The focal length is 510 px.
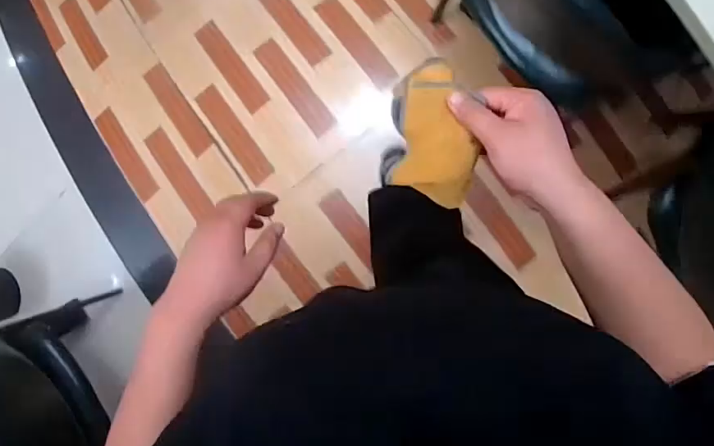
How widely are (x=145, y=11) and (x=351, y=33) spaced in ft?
2.178

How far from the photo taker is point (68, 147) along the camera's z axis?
7.501 ft

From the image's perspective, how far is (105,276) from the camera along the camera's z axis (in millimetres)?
1392

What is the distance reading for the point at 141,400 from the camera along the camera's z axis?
0.381m

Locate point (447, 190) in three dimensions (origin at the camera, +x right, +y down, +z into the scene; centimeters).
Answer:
(7.6, -2.7, 41.8)

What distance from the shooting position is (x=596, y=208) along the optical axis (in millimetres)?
333

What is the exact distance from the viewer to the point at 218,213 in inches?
16.61

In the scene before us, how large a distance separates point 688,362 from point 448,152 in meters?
0.253

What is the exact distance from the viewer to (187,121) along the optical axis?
1357 mm

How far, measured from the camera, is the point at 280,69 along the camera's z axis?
131.5 cm

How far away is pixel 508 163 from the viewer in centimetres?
35.8

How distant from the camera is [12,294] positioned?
1.419 meters

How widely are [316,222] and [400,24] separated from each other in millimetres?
585

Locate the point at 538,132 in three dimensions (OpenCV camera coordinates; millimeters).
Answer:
(133, -64, 348)

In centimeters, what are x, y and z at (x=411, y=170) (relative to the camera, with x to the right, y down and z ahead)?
(4.4, -4.3, 40.9)

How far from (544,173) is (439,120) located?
0.090 m

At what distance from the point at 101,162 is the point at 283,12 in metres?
1.274
